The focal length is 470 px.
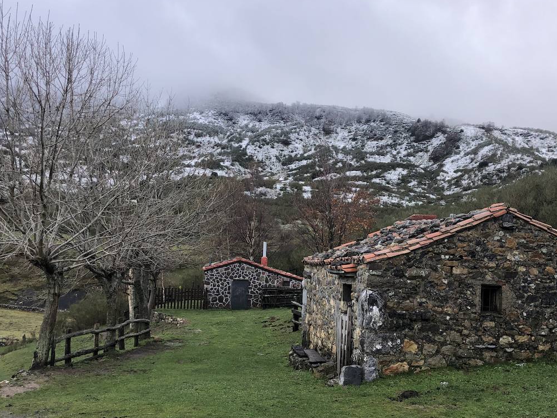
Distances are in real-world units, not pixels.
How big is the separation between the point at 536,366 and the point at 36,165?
1213 centimetres

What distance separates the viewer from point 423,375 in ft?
30.8

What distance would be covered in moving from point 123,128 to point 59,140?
4.38 metres

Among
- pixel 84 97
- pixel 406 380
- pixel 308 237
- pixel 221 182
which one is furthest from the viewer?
pixel 308 237

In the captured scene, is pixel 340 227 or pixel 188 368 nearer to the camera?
pixel 188 368

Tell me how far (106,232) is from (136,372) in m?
3.81

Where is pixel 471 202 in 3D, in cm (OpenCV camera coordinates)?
(1500, -50, 3607)

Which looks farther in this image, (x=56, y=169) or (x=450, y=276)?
(x=56, y=169)

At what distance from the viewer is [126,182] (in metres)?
12.9

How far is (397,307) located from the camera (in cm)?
962

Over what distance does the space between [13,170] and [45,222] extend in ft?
5.58

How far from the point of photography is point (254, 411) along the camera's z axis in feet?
27.5

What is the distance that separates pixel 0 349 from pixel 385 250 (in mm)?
18691

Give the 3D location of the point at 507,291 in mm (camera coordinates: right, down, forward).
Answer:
(4981, 1800, 9954)

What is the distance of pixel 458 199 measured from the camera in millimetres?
57513

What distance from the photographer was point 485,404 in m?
7.85

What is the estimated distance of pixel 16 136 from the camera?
1198 cm

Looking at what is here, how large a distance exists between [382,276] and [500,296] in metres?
2.74

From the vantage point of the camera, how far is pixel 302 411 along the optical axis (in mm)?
8251

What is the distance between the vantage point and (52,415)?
28.6 feet

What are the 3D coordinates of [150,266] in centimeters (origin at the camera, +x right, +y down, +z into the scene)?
(-487, 219, 1799)

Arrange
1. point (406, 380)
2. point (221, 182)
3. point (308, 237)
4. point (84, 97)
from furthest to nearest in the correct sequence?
point (308, 237) → point (221, 182) → point (84, 97) → point (406, 380)
